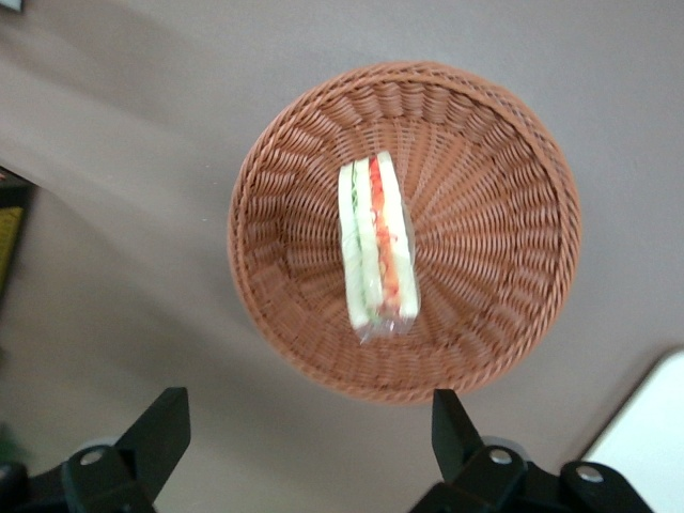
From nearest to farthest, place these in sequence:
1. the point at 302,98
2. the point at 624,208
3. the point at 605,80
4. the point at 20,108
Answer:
the point at 302,98 → the point at 605,80 → the point at 624,208 → the point at 20,108

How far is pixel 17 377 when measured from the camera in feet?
1.596

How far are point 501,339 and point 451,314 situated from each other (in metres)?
0.052

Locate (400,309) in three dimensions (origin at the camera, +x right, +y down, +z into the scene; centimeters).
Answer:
(3.8, 3.3, 28.8)

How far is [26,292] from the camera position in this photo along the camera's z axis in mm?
456

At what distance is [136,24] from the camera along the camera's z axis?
375 millimetres

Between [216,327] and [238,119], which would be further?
[216,327]

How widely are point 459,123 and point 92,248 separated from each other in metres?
0.387

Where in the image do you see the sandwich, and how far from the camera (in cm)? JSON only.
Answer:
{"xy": [376, 245], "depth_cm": 31.1}

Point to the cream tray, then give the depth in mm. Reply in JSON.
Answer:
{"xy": [654, 428], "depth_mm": 425}

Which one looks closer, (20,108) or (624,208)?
(624,208)

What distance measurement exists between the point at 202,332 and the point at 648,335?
0.454 metres

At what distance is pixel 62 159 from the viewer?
413 millimetres

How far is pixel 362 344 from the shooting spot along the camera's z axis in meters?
0.414

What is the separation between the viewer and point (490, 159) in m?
0.365

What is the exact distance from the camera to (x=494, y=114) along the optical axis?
31.9 centimetres

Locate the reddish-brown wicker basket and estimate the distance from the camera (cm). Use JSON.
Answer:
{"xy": [502, 214], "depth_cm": 37.5}

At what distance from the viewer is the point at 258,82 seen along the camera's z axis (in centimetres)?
37.8

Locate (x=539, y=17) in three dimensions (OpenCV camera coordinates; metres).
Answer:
(0.162, -0.204, 0.344)

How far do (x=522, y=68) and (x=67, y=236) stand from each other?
47.3cm
